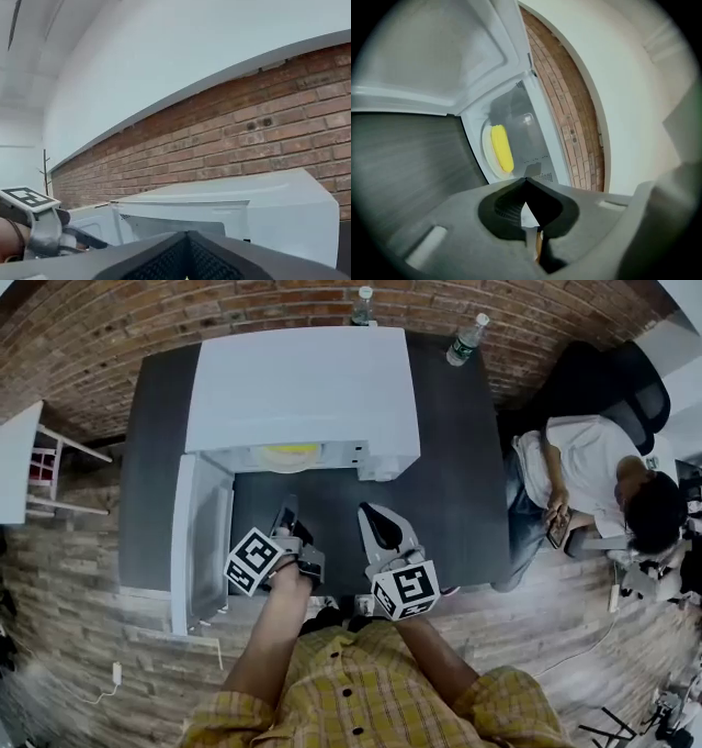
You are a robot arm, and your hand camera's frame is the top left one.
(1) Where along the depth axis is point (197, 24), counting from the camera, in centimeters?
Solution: about 67.7 centimeters
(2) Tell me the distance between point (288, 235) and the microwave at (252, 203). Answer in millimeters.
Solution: about 53 millimeters
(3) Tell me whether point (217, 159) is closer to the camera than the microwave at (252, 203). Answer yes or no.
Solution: no
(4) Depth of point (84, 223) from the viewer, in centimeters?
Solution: about 30.4 centimeters
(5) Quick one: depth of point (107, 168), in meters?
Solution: about 1.379 meters
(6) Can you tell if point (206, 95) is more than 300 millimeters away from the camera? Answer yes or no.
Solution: yes
